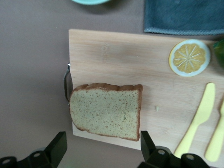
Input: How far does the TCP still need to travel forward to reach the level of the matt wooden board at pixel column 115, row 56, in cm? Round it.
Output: 8
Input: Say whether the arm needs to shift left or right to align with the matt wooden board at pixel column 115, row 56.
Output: right
